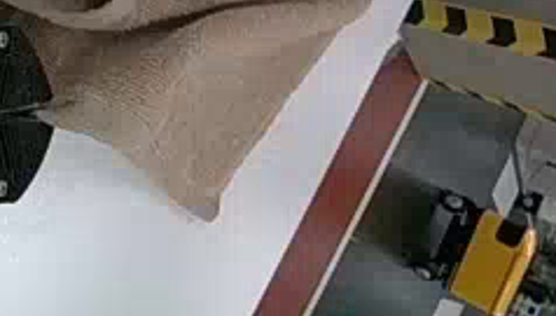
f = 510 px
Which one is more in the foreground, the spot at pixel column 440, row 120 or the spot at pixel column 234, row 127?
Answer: spot at pixel column 234, row 127
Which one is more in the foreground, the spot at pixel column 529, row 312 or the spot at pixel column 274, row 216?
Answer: spot at pixel column 274, row 216
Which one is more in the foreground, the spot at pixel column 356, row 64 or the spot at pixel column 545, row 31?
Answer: spot at pixel column 356, row 64
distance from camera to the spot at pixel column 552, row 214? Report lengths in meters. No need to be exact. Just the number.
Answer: 8.9
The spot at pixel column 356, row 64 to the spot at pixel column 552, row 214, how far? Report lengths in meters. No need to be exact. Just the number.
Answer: 9.6
